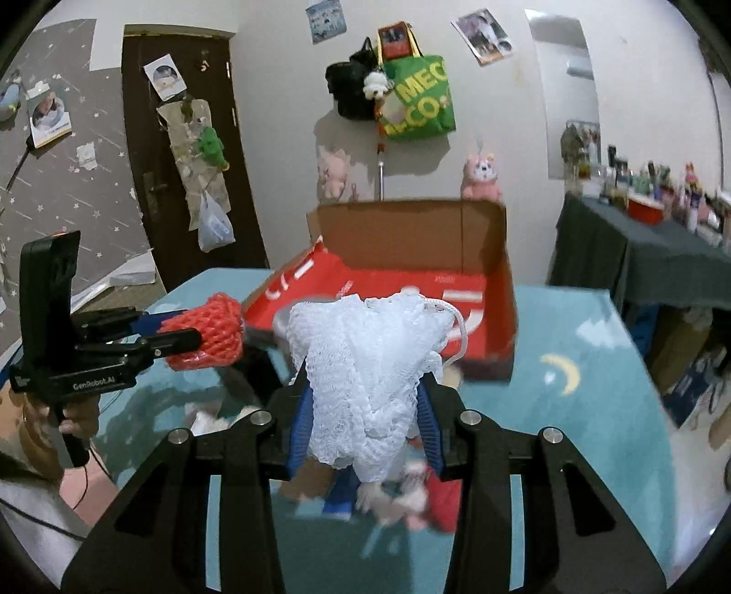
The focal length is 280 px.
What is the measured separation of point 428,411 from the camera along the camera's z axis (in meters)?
0.081

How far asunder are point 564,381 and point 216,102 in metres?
1.936

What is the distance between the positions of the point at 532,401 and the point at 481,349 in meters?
0.095

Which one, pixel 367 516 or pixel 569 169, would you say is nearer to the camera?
pixel 367 516

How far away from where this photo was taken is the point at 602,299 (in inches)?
13.34

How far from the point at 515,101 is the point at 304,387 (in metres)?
1.371

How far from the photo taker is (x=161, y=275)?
112.9cm

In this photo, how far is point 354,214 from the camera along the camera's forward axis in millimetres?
509

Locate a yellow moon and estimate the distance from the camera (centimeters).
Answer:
(574, 374), 24.5 centimeters

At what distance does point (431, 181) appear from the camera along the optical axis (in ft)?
4.097

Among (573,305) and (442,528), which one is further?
(573,305)

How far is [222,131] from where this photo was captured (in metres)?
1.349

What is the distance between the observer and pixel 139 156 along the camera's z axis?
0.905 meters

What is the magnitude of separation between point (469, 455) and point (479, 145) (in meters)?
1.328

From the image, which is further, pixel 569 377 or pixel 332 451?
pixel 569 377

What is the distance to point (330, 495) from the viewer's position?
0.181 metres

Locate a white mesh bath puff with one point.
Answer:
(370, 365)

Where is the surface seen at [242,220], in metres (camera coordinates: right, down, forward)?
(-0.762, -0.454, 1.639)

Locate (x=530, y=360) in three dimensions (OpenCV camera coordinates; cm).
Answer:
(19.8, 8.2, 28.4)
